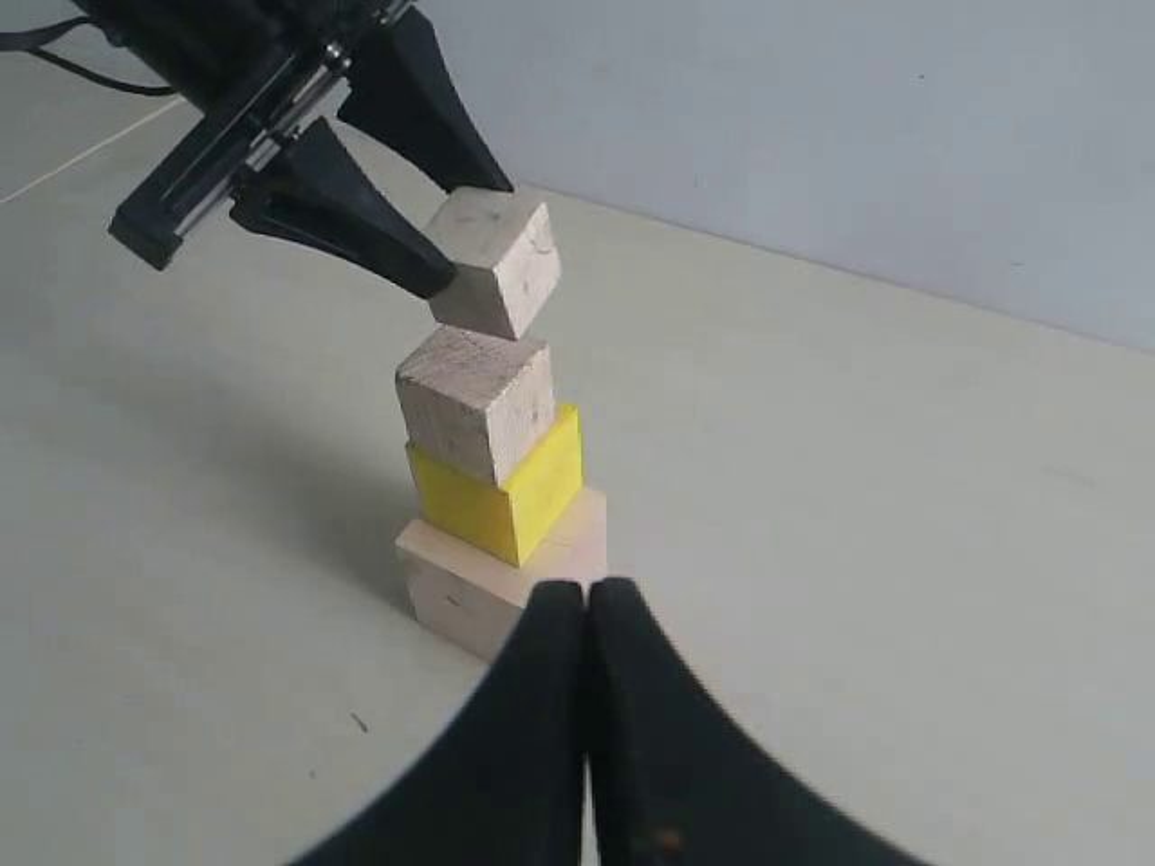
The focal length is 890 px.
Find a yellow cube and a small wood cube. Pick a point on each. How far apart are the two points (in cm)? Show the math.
Yellow cube: pixel (508, 518), depth ≈ 41.0 cm
Small wood cube: pixel (495, 235), depth ≈ 31.4 cm
Offset in the image plane ≈ 11.3 cm
Depth offset = 41.0 − 31.4 = 9.6 cm
Straight-line distance = √(offset in the image plane² + depth offset²) = √(11.3² + 9.6²) = 14.8 cm
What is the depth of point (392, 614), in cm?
52.2
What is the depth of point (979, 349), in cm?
64.8
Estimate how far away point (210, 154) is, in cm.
26.2
